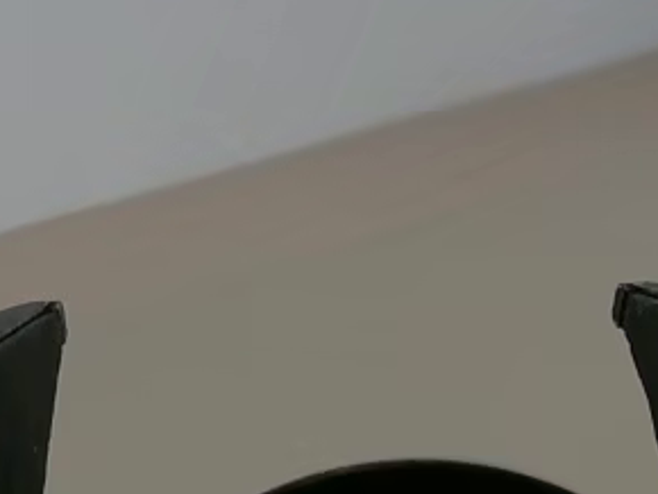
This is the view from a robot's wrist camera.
spatial distance the surface at (51,406) to the surface at (51,175): 0.51 metres
camera range to the surface at (51,175): 0.58 metres
the surface at (309,87) depth value: 0.63 metres
camera range to the surface at (500,46): 0.68 metres
camera range to the surface at (51,406): 0.10 metres
depth to the surface at (232,132): 0.62 metres
3D dist the surface at (309,87) to the surface at (232,132): 0.06 metres
distance between the surface at (500,46) and the surface at (21,456): 0.64 metres
